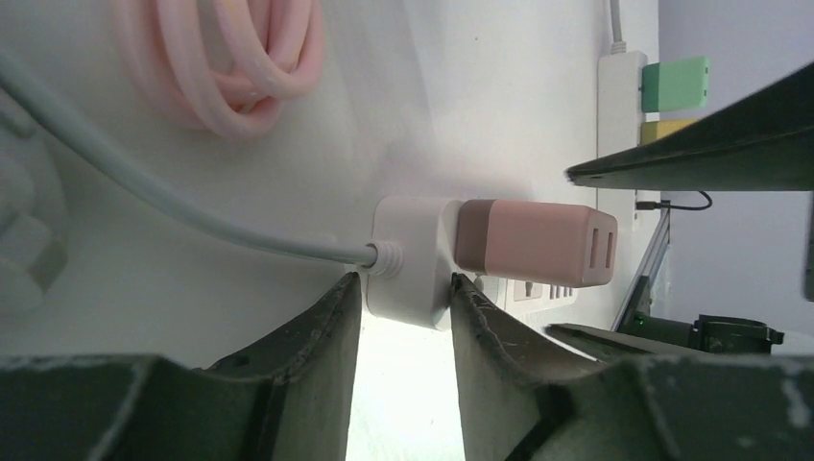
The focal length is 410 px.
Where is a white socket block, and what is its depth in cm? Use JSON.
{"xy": [414, 220], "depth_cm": 14.6}
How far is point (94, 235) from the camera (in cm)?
9.1
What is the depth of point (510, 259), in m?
0.134
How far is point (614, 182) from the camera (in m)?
0.156
